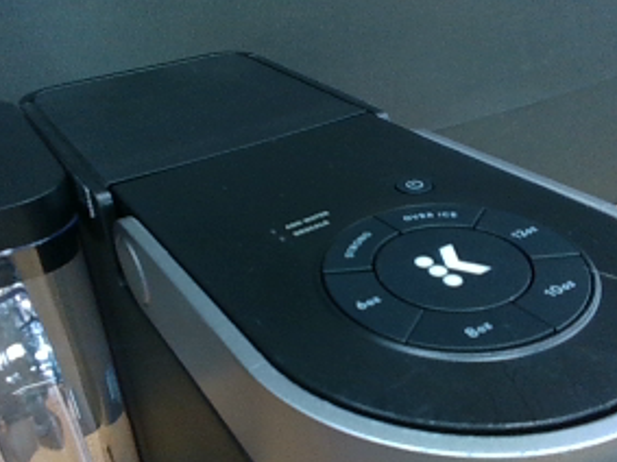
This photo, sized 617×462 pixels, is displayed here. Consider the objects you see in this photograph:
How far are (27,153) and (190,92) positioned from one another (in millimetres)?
80

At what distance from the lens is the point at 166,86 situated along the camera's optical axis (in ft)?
1.027

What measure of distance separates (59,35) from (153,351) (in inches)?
10.25

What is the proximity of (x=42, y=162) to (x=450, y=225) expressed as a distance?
149 millimetres

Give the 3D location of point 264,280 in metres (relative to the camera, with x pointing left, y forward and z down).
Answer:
(0.011, 0.170, 0.012)

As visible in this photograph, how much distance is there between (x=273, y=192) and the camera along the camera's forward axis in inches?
8.34

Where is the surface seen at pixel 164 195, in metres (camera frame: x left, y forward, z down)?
(0.046, 0.216, -0.012)

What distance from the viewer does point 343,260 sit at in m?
0.172

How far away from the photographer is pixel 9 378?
211 millimetres

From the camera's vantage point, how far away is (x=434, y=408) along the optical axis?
127 millimetres

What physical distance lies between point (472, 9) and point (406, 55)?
0.212ft

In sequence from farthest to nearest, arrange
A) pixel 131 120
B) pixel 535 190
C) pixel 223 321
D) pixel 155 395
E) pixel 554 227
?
pixel 131 120, pixel 155 395, pixel 535 190, pixel 554 227, pixel 223 321

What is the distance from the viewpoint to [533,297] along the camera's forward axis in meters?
0.153

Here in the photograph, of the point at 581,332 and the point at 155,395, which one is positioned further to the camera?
the point at 155,395

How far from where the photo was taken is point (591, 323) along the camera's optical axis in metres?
0.145

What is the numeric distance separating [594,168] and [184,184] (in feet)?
1.925

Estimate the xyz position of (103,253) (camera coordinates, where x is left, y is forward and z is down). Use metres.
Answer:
(0.071, 0.235, 0.008)

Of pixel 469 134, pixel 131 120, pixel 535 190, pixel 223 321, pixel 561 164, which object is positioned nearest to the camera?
pixel 223 321

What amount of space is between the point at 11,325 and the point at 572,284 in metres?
0.171

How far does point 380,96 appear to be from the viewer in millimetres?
518

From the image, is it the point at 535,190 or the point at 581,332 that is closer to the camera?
the point at 581,332

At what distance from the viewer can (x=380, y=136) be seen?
24.6 cm

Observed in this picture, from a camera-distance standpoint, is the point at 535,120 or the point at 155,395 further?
the point at 535,120
